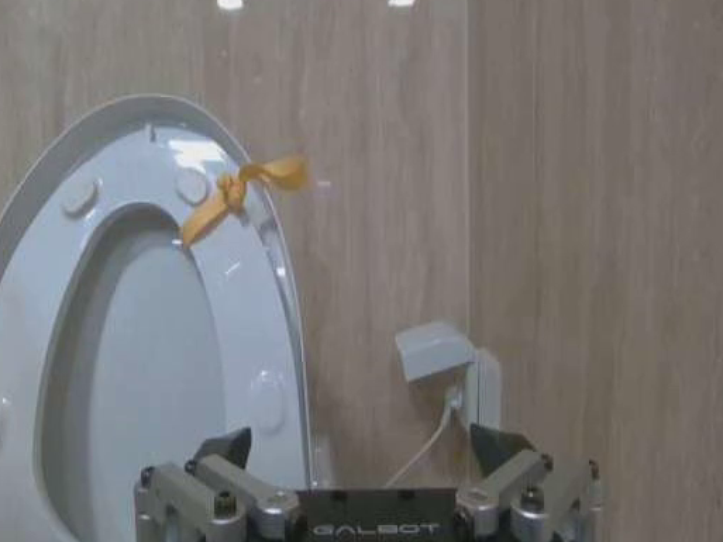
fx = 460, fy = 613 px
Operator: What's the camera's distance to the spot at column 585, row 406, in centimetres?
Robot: 43.1 cm.
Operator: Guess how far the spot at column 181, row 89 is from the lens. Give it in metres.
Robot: 0.731 m.
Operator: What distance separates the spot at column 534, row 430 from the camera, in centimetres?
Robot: 53.1 cm.
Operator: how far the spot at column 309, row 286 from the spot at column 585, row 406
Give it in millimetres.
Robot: 440 mm.
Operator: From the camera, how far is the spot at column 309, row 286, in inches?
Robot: 29.4 in.
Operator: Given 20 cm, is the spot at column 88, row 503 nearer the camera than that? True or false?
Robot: False.
